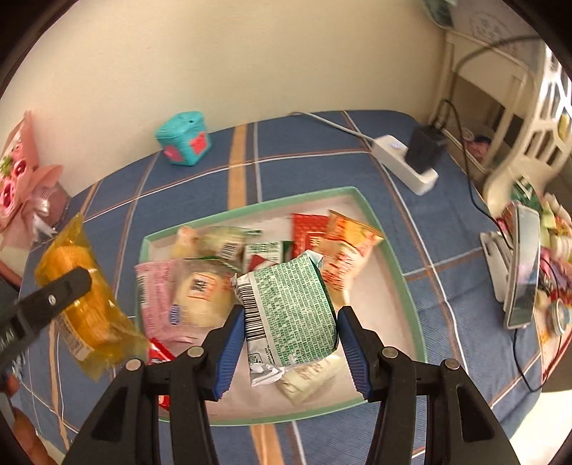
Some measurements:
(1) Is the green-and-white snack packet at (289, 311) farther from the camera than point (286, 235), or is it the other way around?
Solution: point (286, 235)
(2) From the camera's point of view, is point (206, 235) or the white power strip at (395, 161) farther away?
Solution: white power strip at (395, 161)
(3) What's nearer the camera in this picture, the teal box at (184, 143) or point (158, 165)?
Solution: teal box at (184, 143)
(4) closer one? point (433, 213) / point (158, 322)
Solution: point (158, 322)
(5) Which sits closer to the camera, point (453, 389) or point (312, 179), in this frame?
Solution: point (453, 389)
